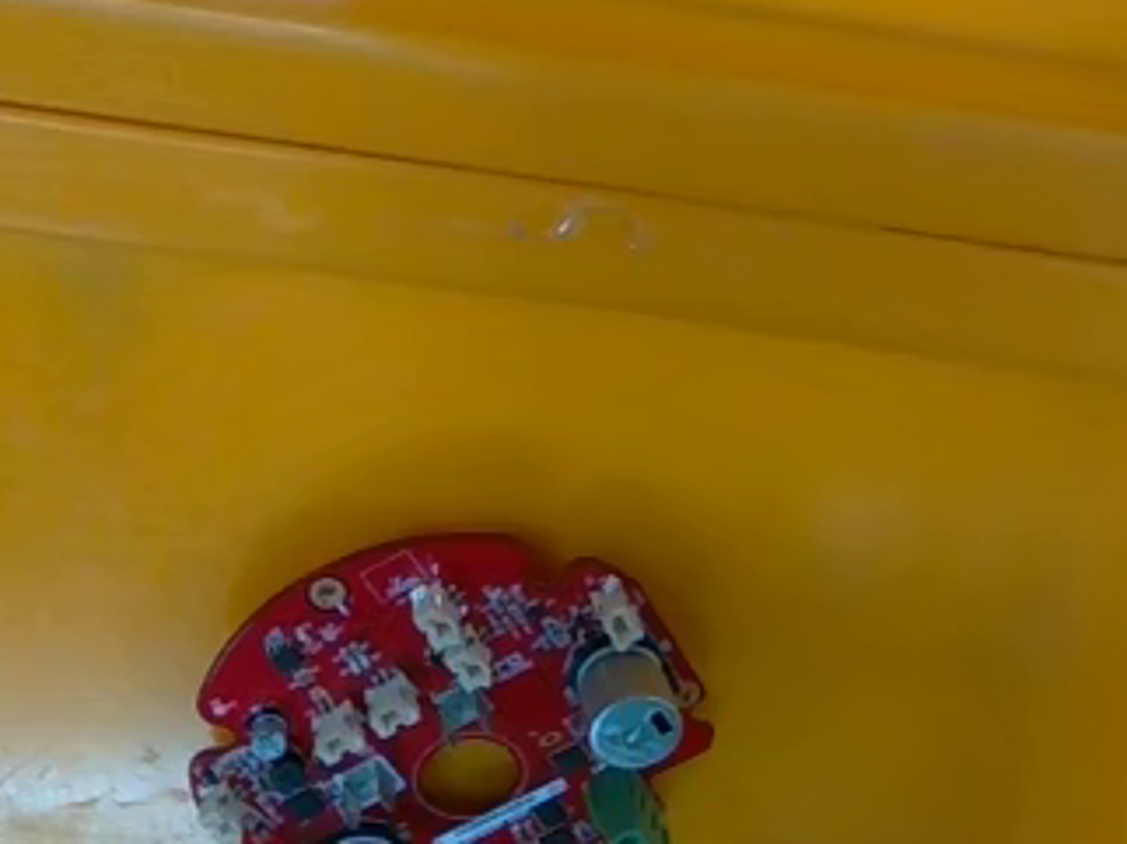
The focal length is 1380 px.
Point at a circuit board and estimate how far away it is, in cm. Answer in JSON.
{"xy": [355, 691], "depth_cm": 24.3}
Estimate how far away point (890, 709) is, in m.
0.260
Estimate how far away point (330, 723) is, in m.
0.245
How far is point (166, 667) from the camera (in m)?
0.257
